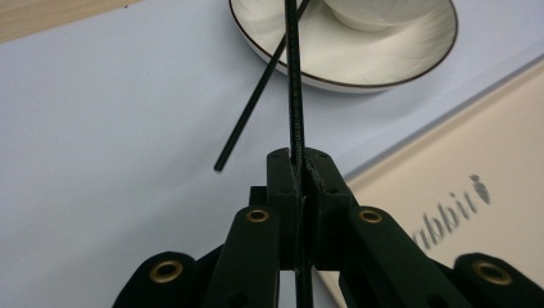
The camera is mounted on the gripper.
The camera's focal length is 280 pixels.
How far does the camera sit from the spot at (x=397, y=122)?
0.210 metres.

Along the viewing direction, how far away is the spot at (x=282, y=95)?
0.215 metres.

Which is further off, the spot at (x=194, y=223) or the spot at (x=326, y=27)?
The spot at (x=326, y=27).

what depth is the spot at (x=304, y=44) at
0.228 metres.

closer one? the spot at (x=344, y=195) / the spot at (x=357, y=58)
The spot at (x=344, y=195).

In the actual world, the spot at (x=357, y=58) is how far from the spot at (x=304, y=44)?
0.044 metres.

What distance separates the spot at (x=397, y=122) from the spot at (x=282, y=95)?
0.089 metres.

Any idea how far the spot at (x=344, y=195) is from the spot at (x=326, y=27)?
0.204 metres.

